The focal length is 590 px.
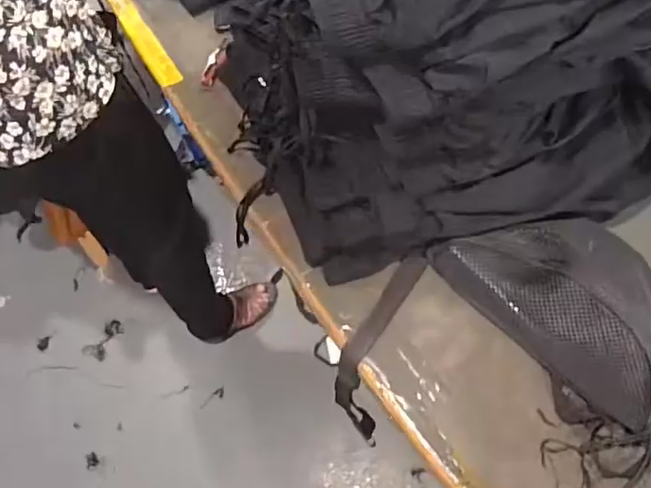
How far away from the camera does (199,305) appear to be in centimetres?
124.9

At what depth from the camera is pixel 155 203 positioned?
3.234ft

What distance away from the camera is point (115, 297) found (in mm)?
1509

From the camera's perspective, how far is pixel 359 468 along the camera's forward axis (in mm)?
1236

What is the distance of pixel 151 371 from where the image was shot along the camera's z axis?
1391 millimetres

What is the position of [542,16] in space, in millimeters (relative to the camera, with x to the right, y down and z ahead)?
(165, -176, 402)

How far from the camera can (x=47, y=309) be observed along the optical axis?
152.6cm

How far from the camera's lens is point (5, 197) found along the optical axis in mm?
1188

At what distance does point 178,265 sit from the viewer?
1.13m

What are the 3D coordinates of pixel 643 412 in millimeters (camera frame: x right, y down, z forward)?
(274, 150, 437)

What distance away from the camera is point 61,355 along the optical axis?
4.732 ft
